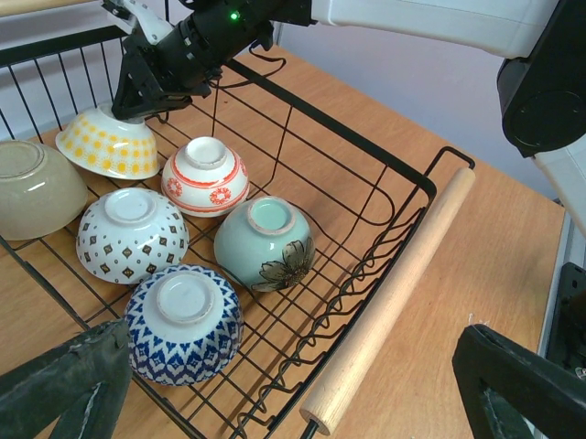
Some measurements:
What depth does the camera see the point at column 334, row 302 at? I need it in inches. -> 16.5 inches
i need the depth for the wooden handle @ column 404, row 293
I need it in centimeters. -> 22.0 centimeters
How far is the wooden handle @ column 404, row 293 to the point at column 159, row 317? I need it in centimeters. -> 20.4 centimeters
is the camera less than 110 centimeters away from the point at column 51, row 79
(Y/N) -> Y
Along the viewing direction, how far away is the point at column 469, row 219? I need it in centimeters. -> 57.8 centimeters
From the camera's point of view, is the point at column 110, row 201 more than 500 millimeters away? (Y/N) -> N
